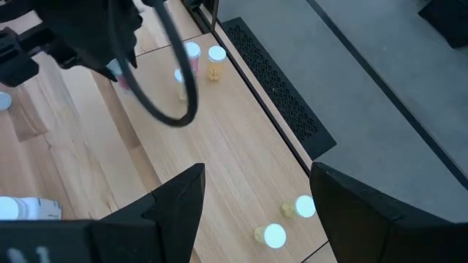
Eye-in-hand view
State the distance between the gripper fingertips and the white bottle seen at (28, 208).
Answer:
307 mm
